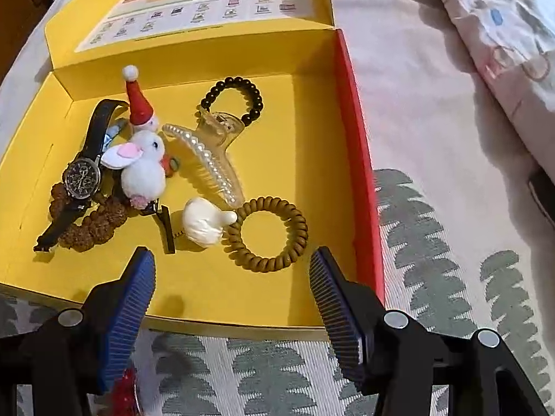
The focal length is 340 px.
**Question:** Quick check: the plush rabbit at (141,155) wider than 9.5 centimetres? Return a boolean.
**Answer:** False

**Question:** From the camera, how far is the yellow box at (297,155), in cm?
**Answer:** 27.1 centimetres

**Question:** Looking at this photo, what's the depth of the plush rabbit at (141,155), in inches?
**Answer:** 9.9 inches

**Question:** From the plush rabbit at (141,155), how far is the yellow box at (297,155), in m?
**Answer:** 0.124 metres

